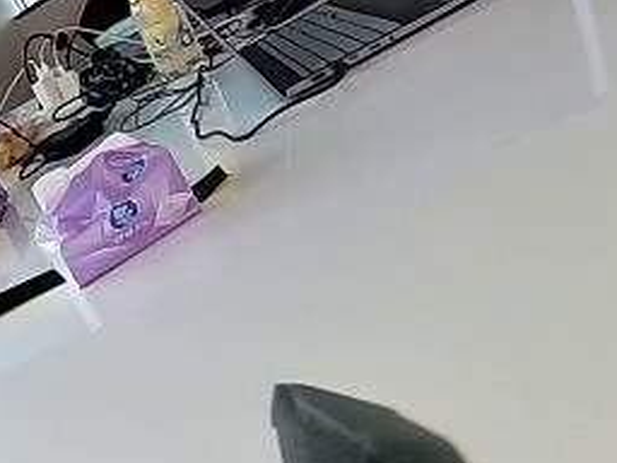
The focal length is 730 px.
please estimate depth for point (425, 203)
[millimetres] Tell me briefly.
Along the camera's viewing axis, point (425, 203) is 443mm out.
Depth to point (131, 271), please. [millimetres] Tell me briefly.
Point (131, 271) sits 542mm from the camera.
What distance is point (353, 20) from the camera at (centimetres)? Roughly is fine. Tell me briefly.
Point (353, 20) is at a depth of 90cm.
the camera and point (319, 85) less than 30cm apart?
No
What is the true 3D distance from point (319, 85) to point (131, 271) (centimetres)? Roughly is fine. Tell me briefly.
distance from point (319, 85) to point (131, 271) is roughly 28cm
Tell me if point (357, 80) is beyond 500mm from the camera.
Yes
